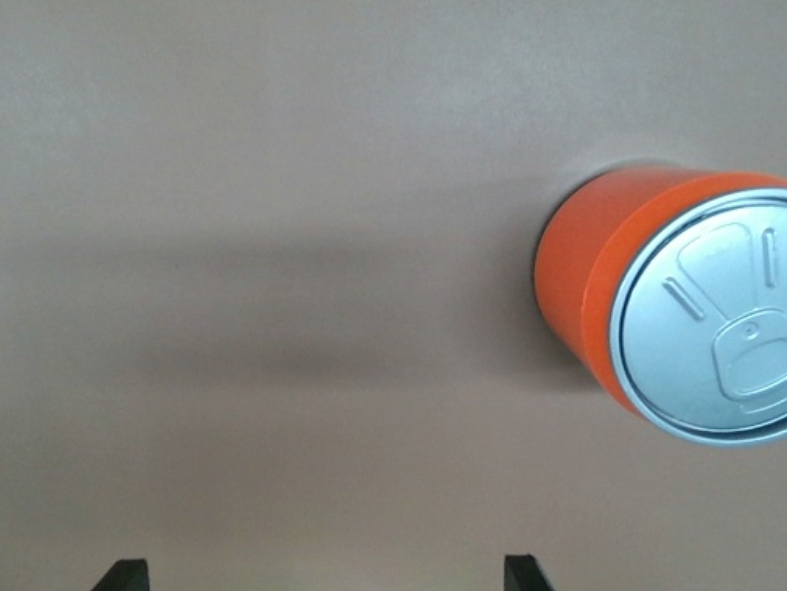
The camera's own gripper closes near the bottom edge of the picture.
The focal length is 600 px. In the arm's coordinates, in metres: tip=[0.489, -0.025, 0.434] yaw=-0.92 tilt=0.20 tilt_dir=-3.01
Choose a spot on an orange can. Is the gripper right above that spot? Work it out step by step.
Orange can: at (703, 288)
Where the gripper would land: (397, 278)
Error right in the picture ≈ 0.194 m
Error up in the picture ≈ 0.031 m
Picture right, in the arm's axes = (cos(yaw), sin(yaw)) = (cos(-0.92), sin(-0.92)) = (0.606, -0.796)
Picture up, in the arm's axes = (-sin(yaw), cos(yaw)) = (0.796, 0.606)
Move = error right · picture right + error up · picture up = 0.194 · (0.606, -0.796) + 0.031 · (0.796, 0.606) = (0.142, -0.136) m
Goal = tip + move = (0.489, -0.025) + (0.142, -0.136) = (0.631, -0.161) m
Distance to move = √(0.142² + (-0.136)²) = 0.197 m
Lined up (within 0.02 m)? 0.197 ≥ 0.02, so no
